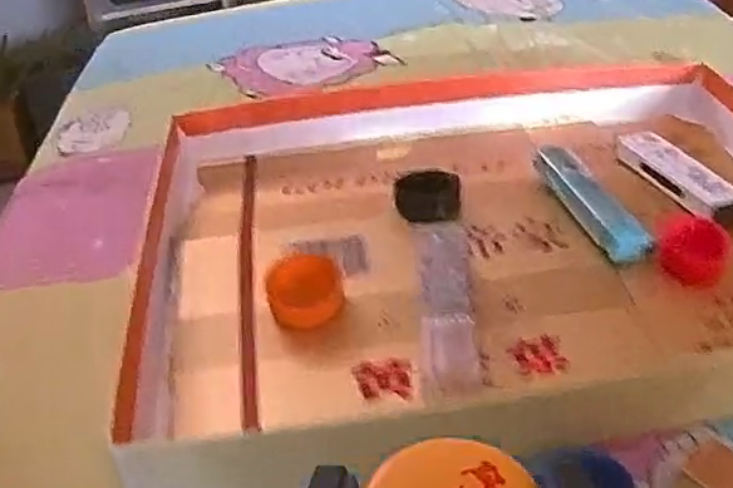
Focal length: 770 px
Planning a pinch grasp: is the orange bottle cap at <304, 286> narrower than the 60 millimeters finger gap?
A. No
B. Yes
B
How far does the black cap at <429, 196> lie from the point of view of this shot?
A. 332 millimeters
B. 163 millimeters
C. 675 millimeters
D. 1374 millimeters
A
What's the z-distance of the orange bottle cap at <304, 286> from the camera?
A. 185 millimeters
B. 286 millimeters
B
